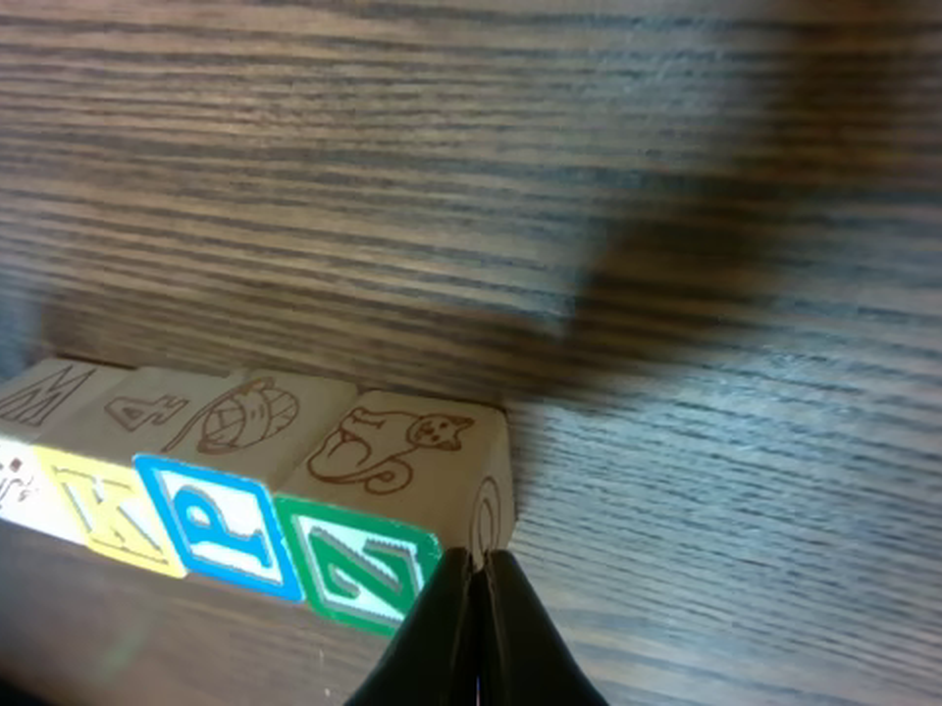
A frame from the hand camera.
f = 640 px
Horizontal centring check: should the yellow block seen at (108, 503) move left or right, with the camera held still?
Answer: Right
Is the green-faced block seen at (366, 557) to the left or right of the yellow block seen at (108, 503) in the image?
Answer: Right
